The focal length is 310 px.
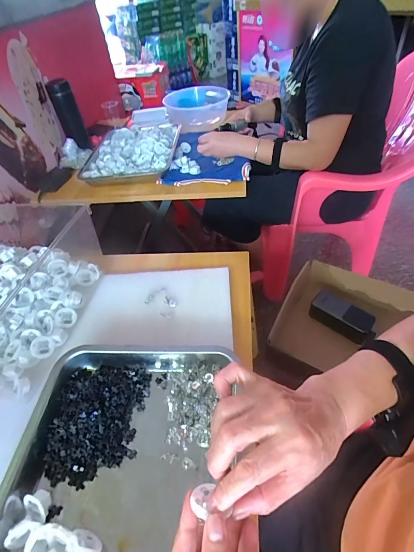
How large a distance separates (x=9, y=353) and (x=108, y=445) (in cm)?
23.2

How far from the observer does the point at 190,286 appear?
1.883 feet

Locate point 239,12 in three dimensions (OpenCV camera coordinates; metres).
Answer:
(0.199, -1.626, 1.884)

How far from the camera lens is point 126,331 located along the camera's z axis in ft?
1.741

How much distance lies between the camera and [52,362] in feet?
1.631

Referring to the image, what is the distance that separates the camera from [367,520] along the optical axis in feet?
1.044

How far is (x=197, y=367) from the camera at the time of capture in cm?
45.4

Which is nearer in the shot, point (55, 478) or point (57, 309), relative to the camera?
point (55, 478)

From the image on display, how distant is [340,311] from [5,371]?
0.677m

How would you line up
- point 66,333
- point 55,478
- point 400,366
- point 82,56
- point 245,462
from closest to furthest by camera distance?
point 245,462 → point 400,366 → point 55,478 → point 66,333 → point 82,56

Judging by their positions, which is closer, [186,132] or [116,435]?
[116,435]

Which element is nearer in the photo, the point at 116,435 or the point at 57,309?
the point at 116,435

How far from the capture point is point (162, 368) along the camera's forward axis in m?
0.463

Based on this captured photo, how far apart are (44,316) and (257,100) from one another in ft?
7.634

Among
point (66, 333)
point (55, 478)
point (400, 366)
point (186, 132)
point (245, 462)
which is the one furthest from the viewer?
point (186, 132)

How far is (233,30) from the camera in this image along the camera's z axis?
2.094 metres

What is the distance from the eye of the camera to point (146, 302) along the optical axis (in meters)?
0.563

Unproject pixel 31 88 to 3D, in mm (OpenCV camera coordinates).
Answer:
(-511, -546, 892)

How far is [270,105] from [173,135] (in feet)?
1.139

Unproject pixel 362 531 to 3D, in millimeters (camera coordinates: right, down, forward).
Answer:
(161, 264, 316)

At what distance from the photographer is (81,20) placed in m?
1.212

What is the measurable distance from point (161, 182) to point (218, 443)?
0.767m

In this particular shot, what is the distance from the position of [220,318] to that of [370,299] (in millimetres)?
431
